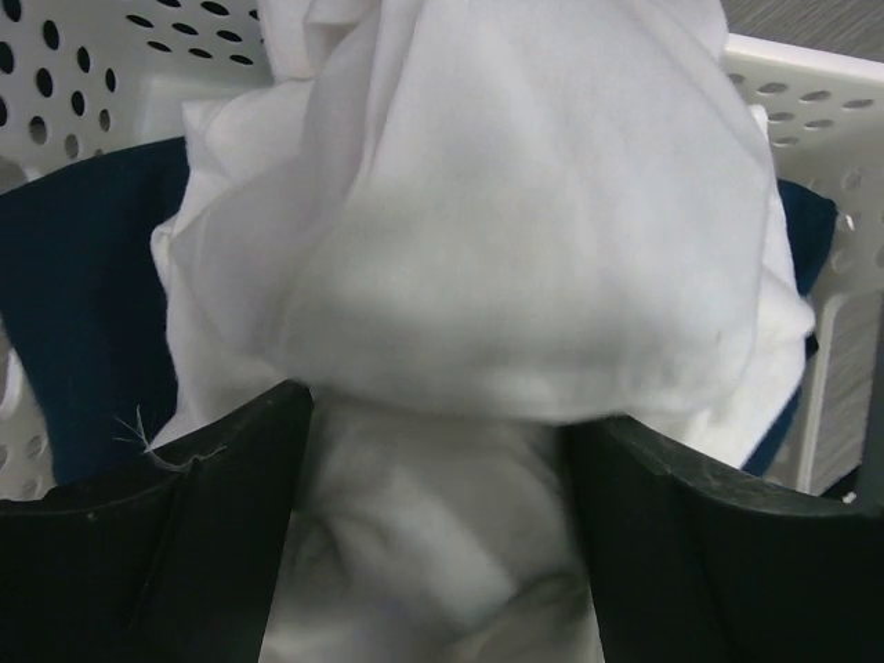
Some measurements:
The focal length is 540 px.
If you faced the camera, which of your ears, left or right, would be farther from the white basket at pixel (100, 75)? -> left
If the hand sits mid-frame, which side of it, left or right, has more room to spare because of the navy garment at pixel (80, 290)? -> right
